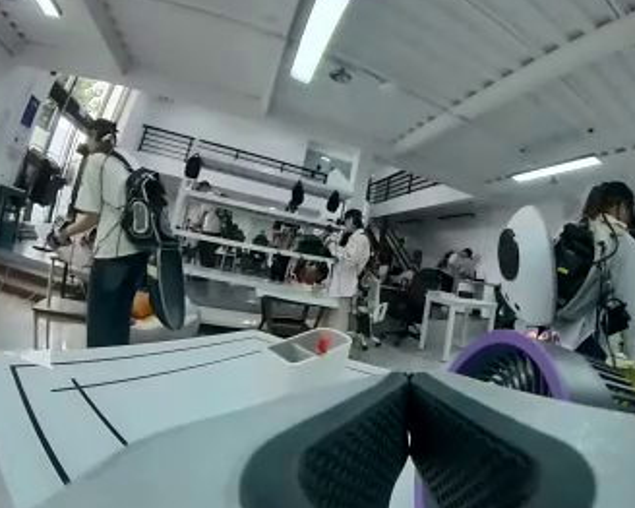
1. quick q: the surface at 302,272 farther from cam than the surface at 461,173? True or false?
false
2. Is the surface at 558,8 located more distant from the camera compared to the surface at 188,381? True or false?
true
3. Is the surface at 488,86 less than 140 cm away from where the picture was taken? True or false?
false
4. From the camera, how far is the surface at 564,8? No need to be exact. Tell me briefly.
The surface at 564,8 sits about 108 cm away.
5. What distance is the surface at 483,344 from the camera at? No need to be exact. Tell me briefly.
17 cm.
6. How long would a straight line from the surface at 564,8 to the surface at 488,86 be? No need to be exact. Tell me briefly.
Roughly 110 cm in a straight line.
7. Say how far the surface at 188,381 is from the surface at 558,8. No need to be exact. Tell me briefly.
Best guess: 262 cm.
